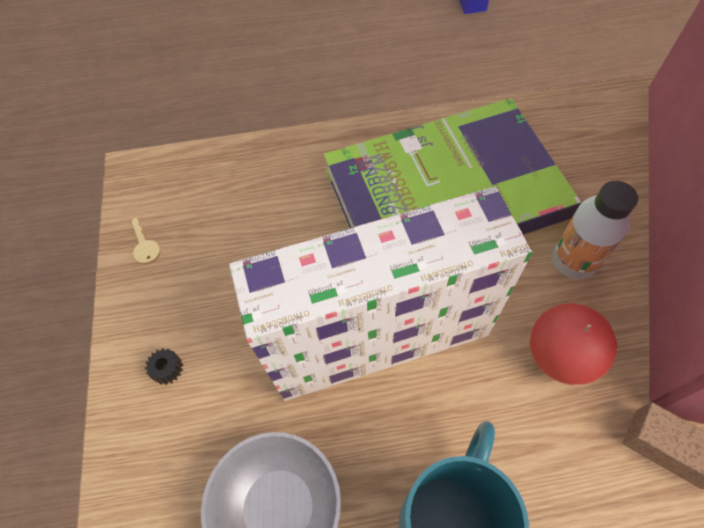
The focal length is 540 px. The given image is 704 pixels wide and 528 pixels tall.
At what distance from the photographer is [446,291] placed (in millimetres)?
372

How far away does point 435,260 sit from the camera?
358 millimetres

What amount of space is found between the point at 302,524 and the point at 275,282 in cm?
21.0

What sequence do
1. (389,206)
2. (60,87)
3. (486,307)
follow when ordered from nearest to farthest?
(486,307)
(389,206)
(60,87)

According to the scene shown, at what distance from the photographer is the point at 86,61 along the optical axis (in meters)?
1.771

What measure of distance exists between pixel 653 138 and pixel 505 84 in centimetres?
114.8

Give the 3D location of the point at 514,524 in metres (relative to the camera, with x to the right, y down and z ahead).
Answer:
(0.106, 0.170, 0.352)

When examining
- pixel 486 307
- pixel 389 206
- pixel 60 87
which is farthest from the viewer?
pixel 60 87

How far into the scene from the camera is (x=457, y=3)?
1.833 metres

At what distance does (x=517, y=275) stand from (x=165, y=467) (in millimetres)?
331

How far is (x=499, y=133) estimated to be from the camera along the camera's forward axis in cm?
57.7

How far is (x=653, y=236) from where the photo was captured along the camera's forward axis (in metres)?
0.532

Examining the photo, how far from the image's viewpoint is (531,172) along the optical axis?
0.552m

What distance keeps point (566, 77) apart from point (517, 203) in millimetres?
1328

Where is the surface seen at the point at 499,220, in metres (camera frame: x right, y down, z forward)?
(0.102, -0.030, 0.371)

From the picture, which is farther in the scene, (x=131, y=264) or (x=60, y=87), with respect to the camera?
(x=60, y=87)

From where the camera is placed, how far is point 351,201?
1.784 feet

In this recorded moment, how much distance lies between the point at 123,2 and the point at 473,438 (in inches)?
80.25

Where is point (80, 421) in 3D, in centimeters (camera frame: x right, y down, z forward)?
(-61.5, 35.8, 121.9)

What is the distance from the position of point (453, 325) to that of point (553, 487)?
154 mm

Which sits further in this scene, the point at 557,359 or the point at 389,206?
the point at 389,206

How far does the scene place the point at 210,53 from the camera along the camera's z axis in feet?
5.791

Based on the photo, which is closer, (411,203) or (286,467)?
(286,467)
